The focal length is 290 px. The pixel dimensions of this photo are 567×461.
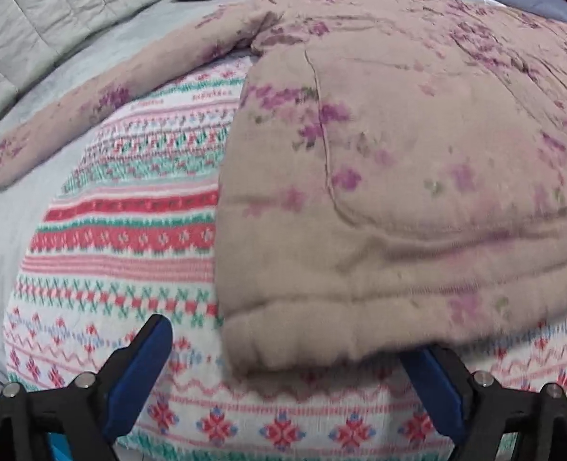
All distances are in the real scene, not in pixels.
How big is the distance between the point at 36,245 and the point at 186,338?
16.9 centimetres

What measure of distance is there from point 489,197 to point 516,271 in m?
0.03

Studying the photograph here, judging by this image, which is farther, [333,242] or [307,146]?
[307,146]

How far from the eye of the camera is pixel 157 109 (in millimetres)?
257

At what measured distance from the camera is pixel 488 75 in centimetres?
19.0

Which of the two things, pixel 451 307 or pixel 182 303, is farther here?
pixel 182 303

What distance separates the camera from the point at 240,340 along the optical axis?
0.310 ft

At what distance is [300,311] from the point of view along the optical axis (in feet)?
0.31

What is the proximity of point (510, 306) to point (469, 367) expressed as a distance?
1.22 inches

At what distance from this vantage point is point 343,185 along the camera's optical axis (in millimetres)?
118

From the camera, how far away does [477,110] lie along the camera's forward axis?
0.15 meters

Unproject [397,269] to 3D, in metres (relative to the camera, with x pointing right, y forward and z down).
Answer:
(0.041, 0.099, 0.014)

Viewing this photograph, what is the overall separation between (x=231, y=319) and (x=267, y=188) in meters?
0.06

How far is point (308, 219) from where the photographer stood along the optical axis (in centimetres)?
11.2

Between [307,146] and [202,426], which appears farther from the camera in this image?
[307,146]

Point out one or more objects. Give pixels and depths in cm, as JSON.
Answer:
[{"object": "patterned knit blanket", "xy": [141, 235], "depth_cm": 16.8}]

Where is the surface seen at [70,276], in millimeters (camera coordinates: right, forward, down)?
(-142, 155, 30)

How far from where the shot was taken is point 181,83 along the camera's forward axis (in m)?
0.29
